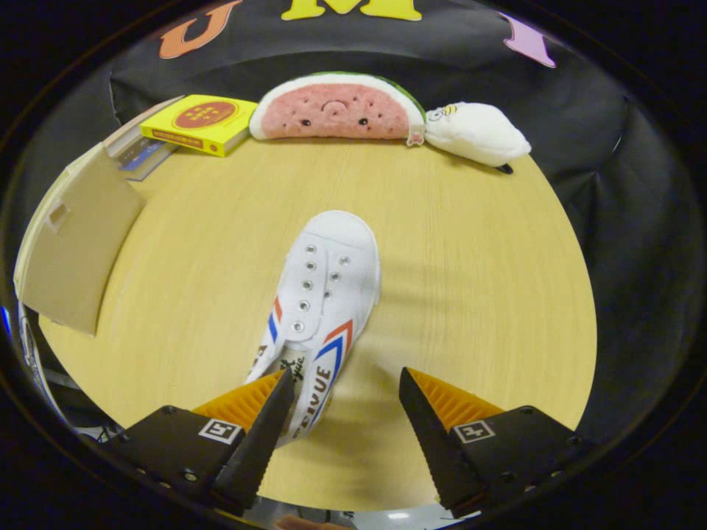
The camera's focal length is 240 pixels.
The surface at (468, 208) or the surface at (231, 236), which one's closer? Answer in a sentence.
Looking at the surface at (231, 236) and the surface at (468, 208), what sits nearer the lens is the surface at (231, 236).

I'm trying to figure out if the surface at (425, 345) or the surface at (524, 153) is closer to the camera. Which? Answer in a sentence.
In the comparison between the surface at (425, 345) and the surface at (524, 153), the closer to the camera is the surface at (425, 345).

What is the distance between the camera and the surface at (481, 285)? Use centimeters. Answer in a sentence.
Measured from the camera, the surface at (481, 285) is 22.2 cm away.

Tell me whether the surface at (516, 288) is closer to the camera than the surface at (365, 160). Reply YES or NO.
YES

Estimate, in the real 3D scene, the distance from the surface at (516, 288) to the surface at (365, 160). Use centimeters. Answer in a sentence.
The distance separating the surface at (516, 288) and the surface at (365, 160) is roughly 28.6 cm.

